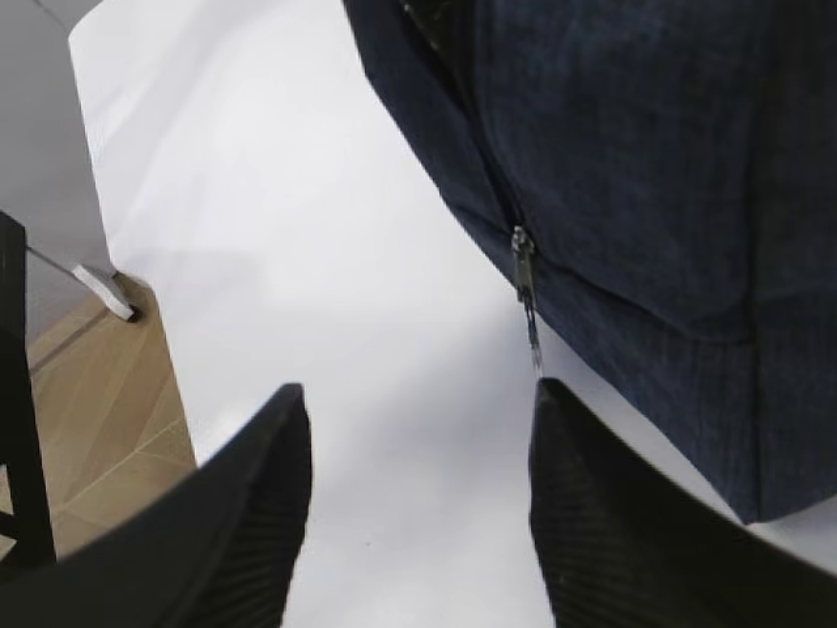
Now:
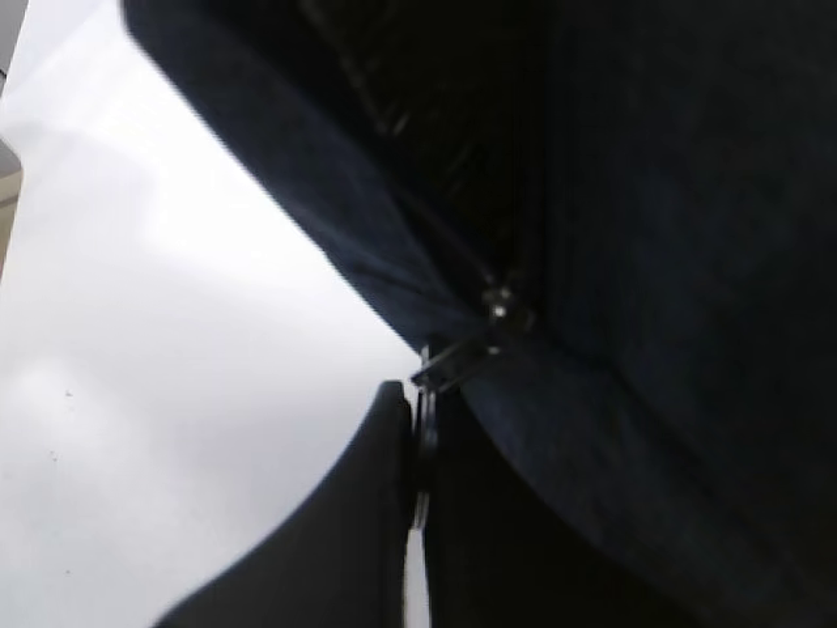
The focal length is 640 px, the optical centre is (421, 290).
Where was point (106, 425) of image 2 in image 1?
hidden
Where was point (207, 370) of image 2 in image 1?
[344, 365]
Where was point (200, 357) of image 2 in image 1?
[336, 358]
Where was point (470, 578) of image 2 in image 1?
on the gripper
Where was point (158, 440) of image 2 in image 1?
[329, 417]
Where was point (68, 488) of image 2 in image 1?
hidden
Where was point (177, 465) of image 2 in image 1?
[348, 427]
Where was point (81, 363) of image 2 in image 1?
[252, 391]
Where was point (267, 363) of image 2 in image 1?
[384, 345]
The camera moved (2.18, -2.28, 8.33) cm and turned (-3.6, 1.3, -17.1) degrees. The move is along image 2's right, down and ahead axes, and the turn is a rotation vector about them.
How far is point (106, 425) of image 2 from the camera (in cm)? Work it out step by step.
Same point in image 1: hidden, so can't triangulate
Depth ≈ 20.5 cm
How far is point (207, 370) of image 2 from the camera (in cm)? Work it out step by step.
Same point in image 1: (344, 365)
Lens distortion: small
With the camera's turn undone = (344, 365) rotated by (3.6, -1.3, 17.1) degrees = (317, 297)
Disparity in x = 317 - 207 = 110 px
Pixels from centre = 317 - 421 = -104 px
Depth = (focal length * move right - pixels from centre * move ahead) / disparity = (640 * 2.18 - (-104) * 8.33) / 110 = (1395.2 - (-866.32)) / 110 = 2261.52 / 110 = 20.6 cm
